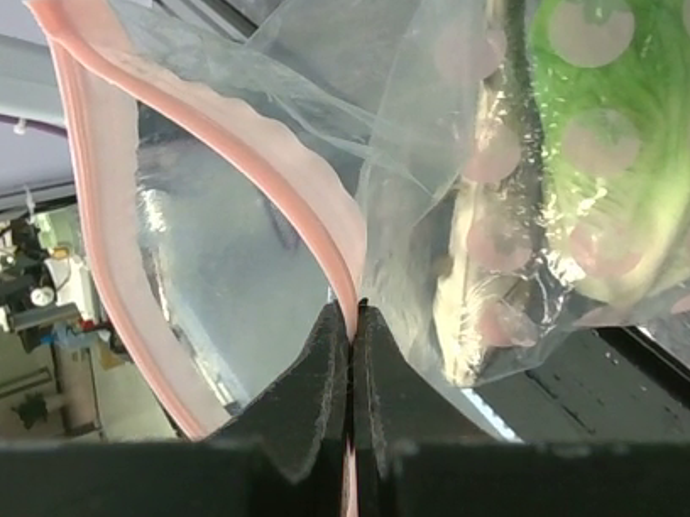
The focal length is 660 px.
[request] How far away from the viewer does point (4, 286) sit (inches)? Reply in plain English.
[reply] The depth is 56.0 inches.
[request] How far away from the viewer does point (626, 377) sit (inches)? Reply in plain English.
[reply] The depth is 14.6 inches.
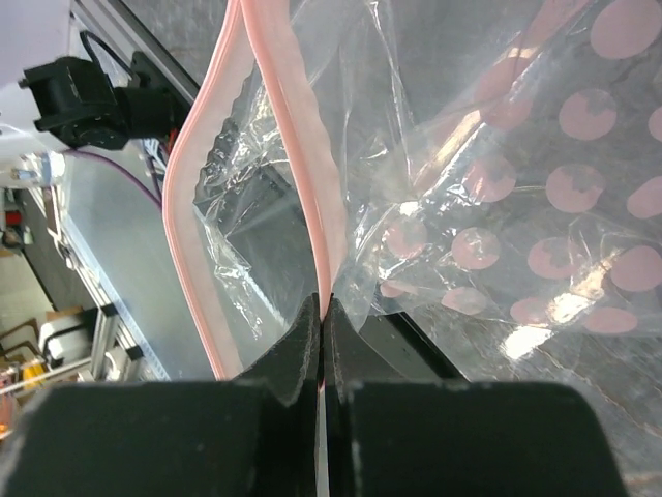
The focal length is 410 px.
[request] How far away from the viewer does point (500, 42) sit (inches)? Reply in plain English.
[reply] The depth is 10.6 inches.
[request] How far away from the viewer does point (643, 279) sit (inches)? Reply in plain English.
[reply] The depth is 9.8 inches.
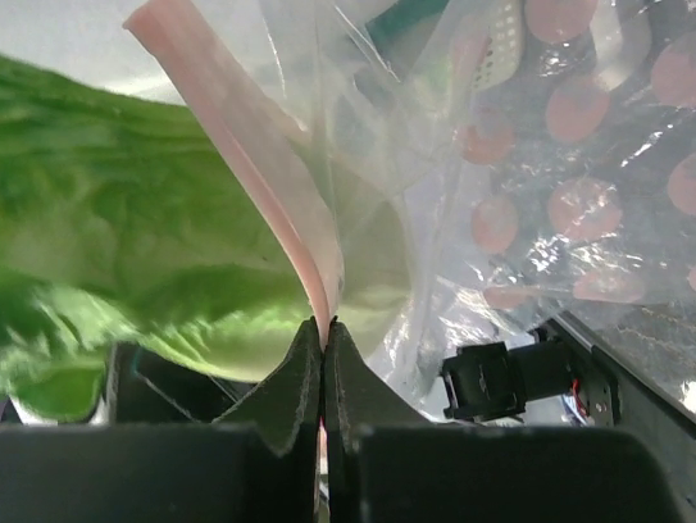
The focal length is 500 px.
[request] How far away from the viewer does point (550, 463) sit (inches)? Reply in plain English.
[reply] The depth is 1.3 inches.
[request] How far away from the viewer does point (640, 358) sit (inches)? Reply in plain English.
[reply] The depth is 16.9 inches.
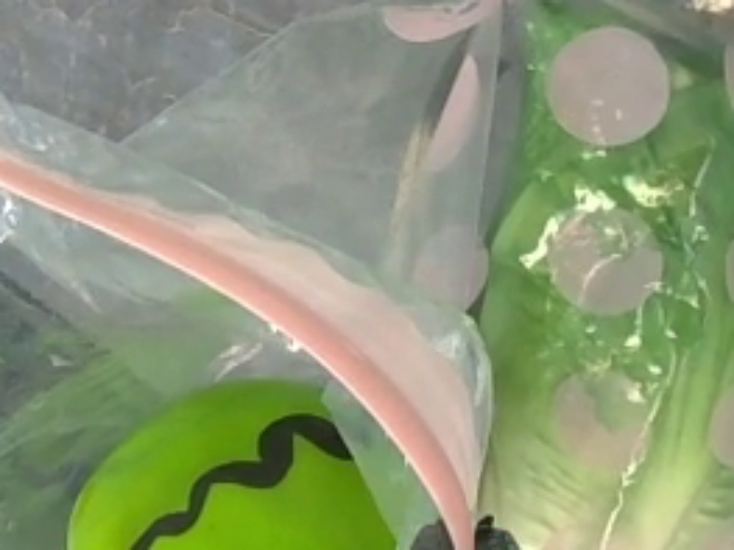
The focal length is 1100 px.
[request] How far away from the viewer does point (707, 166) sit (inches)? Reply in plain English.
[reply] The depth is 8.4 inches.
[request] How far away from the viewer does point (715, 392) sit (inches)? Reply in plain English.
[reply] The depth is 8.6 inches.
